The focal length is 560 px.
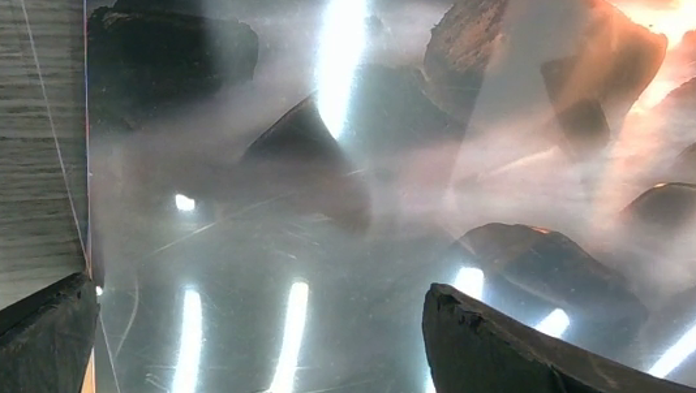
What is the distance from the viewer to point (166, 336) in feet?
0.534

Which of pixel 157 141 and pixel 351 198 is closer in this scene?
pixel 157 141

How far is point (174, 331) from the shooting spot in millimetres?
163

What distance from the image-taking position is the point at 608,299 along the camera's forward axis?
0.234 meters

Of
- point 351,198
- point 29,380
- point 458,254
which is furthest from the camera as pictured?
point 458,254

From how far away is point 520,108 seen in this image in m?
0.168

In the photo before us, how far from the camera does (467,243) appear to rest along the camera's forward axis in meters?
0.189

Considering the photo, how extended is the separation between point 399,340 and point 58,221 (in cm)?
12.3

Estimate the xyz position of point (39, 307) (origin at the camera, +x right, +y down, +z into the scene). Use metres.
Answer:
(-0.064, 0.023, 0.108)

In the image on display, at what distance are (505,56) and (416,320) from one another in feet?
0.305

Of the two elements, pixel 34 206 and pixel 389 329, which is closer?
pixel 34 206

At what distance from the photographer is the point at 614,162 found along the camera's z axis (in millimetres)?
194

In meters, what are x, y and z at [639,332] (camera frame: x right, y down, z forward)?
(0.123, 0.059, 0.256)

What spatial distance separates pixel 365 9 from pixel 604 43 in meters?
0.073

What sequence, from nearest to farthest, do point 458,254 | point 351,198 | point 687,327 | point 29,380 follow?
1. point 29,380
2. point 351,198
3. point 458,254
4. point 687,327

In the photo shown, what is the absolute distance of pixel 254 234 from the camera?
6.15 inches

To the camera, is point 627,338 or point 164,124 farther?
point 627,338

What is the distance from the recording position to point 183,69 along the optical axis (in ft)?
0.411

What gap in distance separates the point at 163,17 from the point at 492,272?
13.7cm

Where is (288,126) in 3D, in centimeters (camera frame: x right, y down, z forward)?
(-1.5, -1.8, 14.3)

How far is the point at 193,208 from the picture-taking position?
14.5 cm

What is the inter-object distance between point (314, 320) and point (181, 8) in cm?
10.6

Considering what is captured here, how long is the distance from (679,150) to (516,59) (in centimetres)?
8.0
